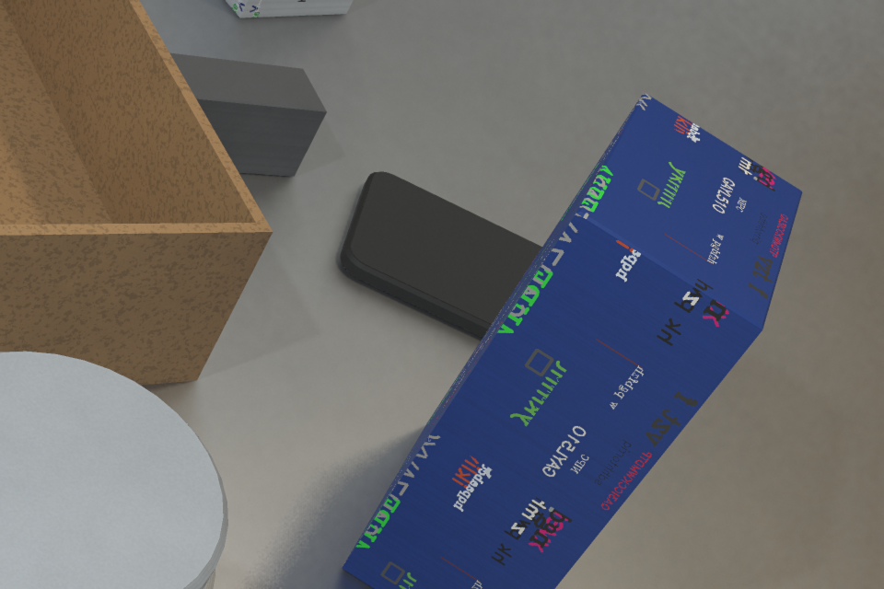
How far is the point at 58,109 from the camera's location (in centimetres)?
63.3

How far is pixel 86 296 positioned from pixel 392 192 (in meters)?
0.219

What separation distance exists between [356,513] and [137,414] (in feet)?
0.628

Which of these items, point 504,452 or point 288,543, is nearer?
point 504,452

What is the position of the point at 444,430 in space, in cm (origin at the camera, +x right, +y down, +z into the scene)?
(0.1, 4.2, 48.3)

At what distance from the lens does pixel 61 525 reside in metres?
0.336

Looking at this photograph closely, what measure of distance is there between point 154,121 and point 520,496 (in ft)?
0.660

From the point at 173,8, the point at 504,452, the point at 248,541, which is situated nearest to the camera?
the point at 504,452

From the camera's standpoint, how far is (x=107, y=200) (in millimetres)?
602

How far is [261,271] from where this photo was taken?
624mm

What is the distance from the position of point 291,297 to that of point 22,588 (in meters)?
0.307

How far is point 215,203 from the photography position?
21.22 inches

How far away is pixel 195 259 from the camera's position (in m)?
0.510

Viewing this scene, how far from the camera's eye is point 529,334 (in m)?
0.456

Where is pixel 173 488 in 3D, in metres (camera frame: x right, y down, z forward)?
(-0.062, 0.045, 0.358)

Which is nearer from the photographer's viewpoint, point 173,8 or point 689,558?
point 689,558

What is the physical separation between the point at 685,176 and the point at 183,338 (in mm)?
184

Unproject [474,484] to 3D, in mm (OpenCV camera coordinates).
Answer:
(10, 60, 490)

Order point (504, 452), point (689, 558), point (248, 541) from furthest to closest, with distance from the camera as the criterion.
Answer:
point (689, 558) → point (248, 541) → point (504, 452)

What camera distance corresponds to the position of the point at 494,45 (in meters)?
0.856

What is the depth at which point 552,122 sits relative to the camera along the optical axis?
2.696 feet

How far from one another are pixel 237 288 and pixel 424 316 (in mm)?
134

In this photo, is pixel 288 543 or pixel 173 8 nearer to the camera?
pixel 288 543
